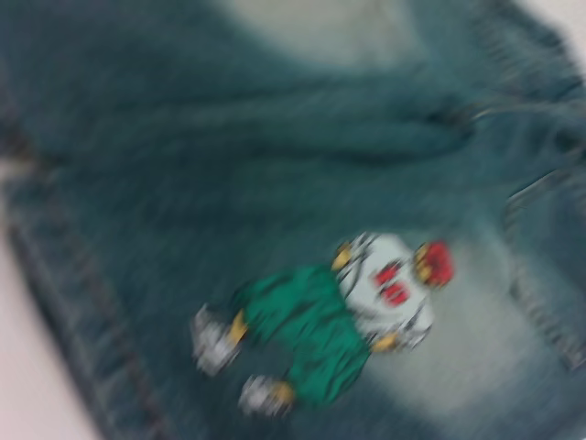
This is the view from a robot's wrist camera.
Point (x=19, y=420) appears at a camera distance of 171 millimeters.
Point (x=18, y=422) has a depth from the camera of 171 millimeters.
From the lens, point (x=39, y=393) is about 177 millimeters away.
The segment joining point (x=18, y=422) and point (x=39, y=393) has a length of 10 millimeters.
